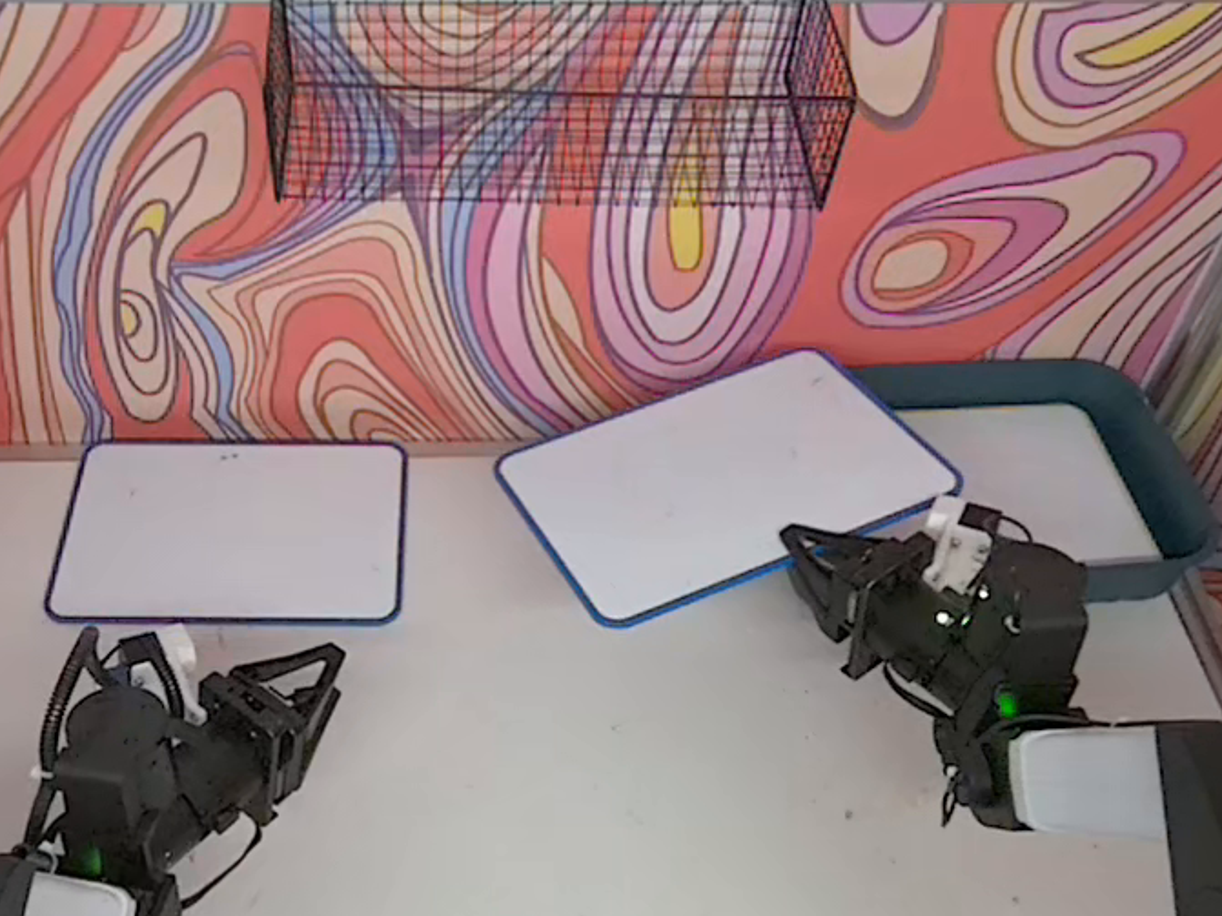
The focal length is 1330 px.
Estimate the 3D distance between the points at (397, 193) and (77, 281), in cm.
28.4
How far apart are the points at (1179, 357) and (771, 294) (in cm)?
36.6
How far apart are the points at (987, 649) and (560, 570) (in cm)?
29.9
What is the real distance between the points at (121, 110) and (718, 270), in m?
0.50
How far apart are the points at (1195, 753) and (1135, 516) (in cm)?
65.5
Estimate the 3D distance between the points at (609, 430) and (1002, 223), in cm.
37.2
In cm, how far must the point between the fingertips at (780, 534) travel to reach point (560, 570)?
16.0
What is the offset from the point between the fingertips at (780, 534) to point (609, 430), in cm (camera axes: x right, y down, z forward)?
-10.9, -8.7, 11.2
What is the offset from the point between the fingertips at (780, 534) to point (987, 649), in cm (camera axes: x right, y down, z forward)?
8.6, 7.4, -15.6
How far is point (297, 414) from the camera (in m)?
1.24
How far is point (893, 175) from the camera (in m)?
1.06
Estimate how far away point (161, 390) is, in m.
1.22
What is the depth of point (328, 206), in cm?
108.6
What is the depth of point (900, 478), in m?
1.02
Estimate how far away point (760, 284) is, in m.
1.15
